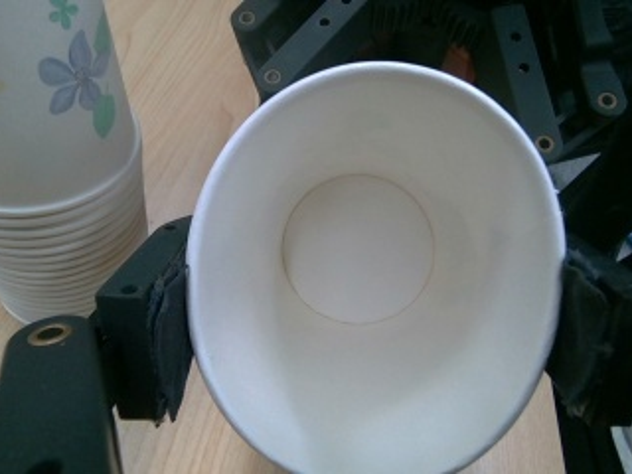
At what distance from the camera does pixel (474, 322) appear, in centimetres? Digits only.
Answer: 9.7
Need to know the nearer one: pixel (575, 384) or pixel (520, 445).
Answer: pixel (575, 384)
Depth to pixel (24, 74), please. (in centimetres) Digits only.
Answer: 10.8
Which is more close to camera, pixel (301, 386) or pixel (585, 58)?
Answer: pixel (301, 386)
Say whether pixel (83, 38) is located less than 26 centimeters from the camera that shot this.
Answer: yes
